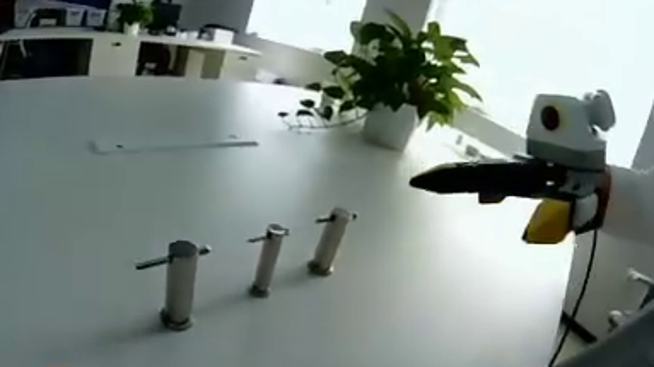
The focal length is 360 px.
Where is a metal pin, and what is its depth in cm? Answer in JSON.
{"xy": [338, 217], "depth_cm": 32.7}
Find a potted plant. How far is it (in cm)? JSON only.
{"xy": [400, 75], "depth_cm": 80.1}
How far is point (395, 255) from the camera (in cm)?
42.4
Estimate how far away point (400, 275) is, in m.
0.39
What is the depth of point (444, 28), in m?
2.26
